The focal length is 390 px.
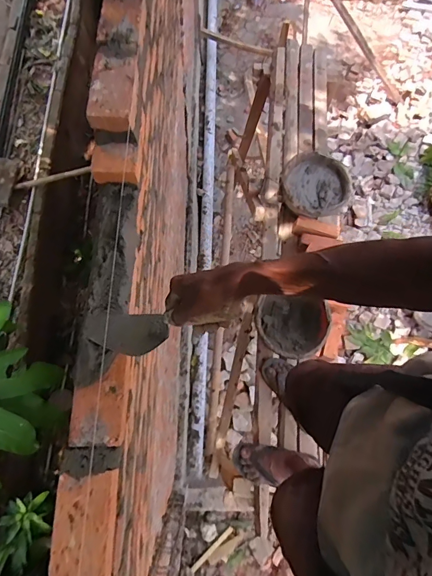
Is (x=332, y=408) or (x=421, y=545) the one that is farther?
(x=332, y=408)

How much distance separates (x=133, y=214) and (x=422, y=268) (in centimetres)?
50.4

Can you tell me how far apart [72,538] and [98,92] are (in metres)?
0.72

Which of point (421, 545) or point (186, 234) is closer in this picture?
point (421, 545)

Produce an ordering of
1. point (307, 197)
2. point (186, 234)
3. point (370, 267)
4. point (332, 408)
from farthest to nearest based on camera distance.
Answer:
point (186, 234), point (307, 197), point (332, 408), point (370, 267)

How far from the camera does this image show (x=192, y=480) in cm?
239.5

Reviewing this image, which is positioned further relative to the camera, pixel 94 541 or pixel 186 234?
pixel 186 234

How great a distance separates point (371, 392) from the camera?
512mm

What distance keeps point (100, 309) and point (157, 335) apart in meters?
0.13

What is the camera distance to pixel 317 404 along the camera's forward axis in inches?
29.30

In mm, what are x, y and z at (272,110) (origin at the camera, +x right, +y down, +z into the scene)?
(241, -757, 1591)

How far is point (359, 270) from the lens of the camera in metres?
0.42

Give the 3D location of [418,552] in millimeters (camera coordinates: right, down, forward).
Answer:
(144, 187, 287)

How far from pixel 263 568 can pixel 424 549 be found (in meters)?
2.38

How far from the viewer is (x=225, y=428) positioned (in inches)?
61.90

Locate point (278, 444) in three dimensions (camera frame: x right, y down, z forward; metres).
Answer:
(0.192, 0.481, 1.233)

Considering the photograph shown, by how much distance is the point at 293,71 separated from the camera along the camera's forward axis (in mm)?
1599

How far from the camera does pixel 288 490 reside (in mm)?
773

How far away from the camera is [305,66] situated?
158.8 cm

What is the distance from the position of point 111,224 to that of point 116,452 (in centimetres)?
38.6

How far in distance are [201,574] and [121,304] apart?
2235 mm

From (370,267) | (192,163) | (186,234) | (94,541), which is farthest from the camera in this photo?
(192,163)

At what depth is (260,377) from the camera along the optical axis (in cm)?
130.5
